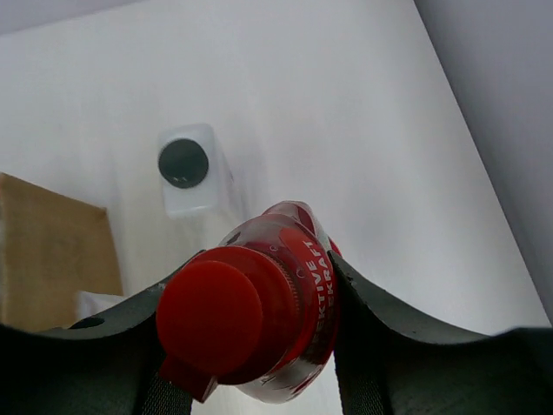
farther from camera (the spot at pixel (445, 287) vs the spot at pixel (69, 129)): spot at pixel (69, 129)
measured distance the spot at pixel (23, 164) to the spot at pixel (512, 96) (centimeters): 60.5
distance the spot at pixel (445, 287) to the spot at pixel (472, 59) (centimeters): 28.9
the spot at pixel (208, 50) camera depth (centimeters): 47.0
depth to the spot at pixel (512, 96) (centimeters): 38.5
depth of the spot at pixel (472, 59) (centimeters): 43.1
